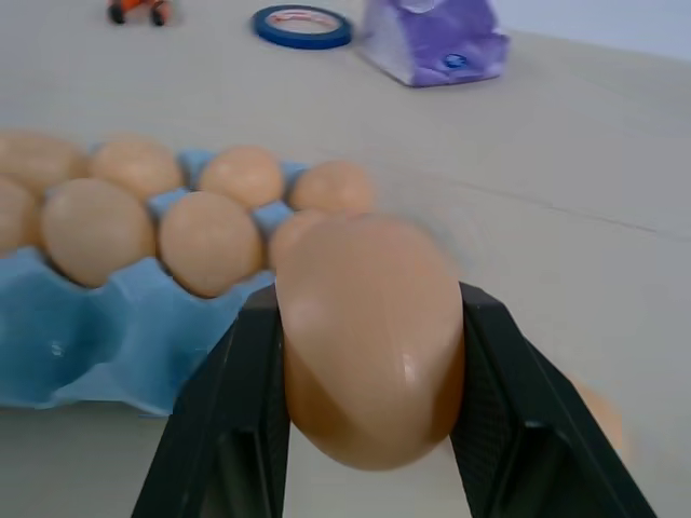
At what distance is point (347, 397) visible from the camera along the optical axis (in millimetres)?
67

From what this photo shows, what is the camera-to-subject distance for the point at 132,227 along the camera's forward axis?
17.7 centimetres

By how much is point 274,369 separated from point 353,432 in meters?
0.017

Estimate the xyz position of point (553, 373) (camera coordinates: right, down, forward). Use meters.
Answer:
(0.032, 0.018, 0.064)

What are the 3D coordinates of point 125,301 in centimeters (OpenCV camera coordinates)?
(-7.9, 1.6, 15.7)

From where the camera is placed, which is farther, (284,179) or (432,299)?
(284,179)

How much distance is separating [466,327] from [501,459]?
21mm

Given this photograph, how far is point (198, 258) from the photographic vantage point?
0.171 meters

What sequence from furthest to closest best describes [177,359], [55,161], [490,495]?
[55,161], [177,359], [490,495]

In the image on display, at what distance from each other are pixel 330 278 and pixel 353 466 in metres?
0.033

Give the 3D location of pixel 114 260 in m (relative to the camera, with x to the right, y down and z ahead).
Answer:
(-0.090, 0.001, 0.169)

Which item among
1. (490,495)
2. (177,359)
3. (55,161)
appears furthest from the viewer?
(55,161)

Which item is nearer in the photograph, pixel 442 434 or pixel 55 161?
pixel 442 434

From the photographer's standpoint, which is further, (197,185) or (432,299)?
(197,185)

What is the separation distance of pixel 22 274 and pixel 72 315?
0.024m

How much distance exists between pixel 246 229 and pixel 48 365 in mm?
90

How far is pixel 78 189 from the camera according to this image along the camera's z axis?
181 mm

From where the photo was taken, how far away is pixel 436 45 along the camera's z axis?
0.398m

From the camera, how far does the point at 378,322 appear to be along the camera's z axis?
0.068 m

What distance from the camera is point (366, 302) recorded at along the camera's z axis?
2.72 inches

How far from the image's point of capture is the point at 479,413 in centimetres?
6.7

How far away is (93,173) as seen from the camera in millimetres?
209

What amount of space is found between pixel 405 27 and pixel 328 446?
0.413m
